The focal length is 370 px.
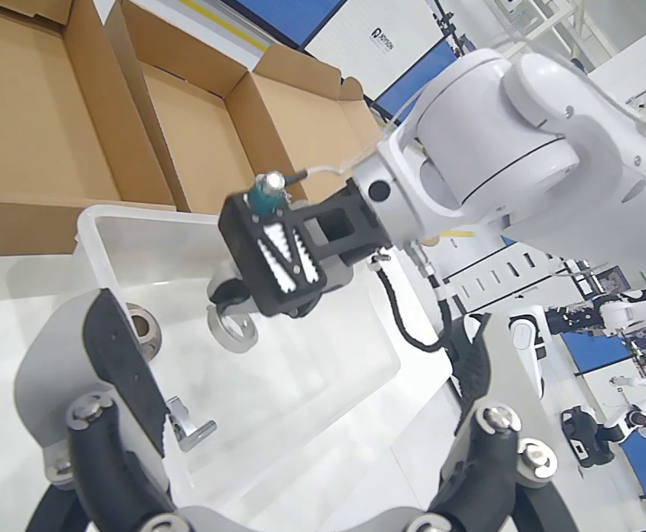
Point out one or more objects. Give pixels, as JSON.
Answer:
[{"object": "clear tray", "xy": [92, 231]}]

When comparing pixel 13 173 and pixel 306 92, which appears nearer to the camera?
pixel 13 173

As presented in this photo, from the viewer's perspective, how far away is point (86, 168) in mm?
342

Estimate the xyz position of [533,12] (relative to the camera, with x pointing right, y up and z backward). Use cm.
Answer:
(187.8, 226.6, -349.0)

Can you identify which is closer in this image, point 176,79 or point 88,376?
point 88,376

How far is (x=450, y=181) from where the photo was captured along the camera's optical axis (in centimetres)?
26.3

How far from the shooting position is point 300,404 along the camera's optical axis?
1.375 ft

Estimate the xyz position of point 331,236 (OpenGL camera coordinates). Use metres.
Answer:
(0.006, 0.022, -0.282)

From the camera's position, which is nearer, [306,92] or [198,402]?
[198,402]

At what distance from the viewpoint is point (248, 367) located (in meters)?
0.389

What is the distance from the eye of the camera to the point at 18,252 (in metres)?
0.262

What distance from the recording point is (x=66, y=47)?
40.1 centimetres

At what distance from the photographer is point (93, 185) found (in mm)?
339

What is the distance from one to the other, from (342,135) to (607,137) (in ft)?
1.697

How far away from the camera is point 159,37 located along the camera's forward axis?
0.482 m

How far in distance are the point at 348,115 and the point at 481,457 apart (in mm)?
775

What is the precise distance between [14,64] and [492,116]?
438 millimetres

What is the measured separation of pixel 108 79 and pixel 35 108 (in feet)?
0.251
